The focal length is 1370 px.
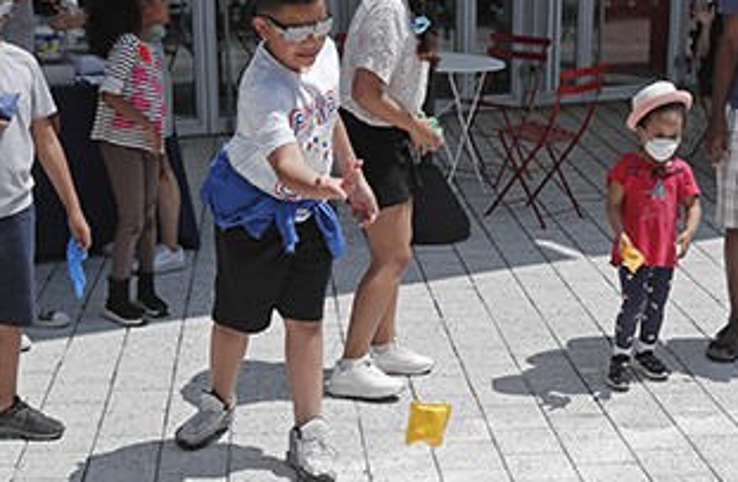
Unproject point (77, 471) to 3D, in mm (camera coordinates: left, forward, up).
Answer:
(1000, 4716, -791)

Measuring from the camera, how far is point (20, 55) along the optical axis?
4860mm

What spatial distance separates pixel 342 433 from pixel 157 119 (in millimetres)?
1936

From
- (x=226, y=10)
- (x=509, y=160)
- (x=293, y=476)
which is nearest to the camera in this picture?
(x=293, y=476)

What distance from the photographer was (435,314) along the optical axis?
661cm

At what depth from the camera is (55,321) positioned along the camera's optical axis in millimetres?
6364

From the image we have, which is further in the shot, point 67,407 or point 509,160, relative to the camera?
point 509,160

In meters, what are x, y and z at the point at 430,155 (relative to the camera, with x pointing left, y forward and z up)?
(-0.26, 5.72, 0.35)

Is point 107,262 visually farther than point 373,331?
Yes

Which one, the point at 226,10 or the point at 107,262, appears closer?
the point at 107,262

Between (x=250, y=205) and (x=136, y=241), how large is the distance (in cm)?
214

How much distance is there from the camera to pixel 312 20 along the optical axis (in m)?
4.26

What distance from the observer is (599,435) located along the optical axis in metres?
5.02

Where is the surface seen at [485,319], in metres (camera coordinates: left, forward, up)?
(-0.56, 6.53, -0.38)

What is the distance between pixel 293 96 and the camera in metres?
4.29

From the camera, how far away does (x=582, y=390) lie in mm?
5525

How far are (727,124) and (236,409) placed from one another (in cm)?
239

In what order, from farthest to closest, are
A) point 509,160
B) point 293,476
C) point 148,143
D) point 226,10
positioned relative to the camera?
1. point 226,10
2. point 509,160
3. point 148,143
4. point 293,476

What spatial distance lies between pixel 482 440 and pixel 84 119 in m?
3.12

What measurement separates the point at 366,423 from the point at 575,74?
155 inches

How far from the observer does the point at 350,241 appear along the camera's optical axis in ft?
26.9

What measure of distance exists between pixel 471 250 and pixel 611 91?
19.9 feet

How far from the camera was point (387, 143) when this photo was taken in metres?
5.16
